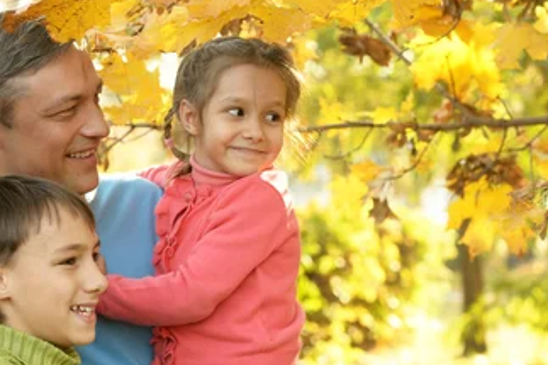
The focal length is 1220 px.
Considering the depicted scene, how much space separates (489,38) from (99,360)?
4.17 ft

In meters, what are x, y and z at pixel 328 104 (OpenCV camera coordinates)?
(0.15, -0.22, 3.45)

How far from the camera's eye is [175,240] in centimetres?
276

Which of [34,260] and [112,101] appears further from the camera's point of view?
[112,101]

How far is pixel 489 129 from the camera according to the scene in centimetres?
346

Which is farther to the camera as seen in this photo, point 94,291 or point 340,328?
point 340,328

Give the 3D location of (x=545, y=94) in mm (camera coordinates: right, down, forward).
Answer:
(1732, -563, 7891)

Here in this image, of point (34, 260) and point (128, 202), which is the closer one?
point (34, 260)

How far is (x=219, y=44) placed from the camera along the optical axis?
9.21ft

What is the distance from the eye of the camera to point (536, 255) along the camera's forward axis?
25.3m

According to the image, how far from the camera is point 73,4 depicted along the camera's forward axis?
198 centimetres

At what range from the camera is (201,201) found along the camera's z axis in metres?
2.77

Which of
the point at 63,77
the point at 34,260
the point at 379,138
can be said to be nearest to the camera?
the point at 34,260

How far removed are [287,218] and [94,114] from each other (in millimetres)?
496

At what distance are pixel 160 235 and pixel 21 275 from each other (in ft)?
2.00

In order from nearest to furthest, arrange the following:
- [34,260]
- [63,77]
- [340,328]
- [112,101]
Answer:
[34,260] < [63,77] < [112,101] < [340,328]

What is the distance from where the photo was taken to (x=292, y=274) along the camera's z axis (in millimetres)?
2811

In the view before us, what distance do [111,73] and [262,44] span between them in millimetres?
365

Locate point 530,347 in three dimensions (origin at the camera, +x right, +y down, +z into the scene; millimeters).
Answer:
(2400, 1544, 11560)

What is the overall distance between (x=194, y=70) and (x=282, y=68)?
0.68ft

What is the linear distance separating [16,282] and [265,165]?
79cm

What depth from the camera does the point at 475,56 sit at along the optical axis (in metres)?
3.16

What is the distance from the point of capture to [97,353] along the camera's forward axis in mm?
2655
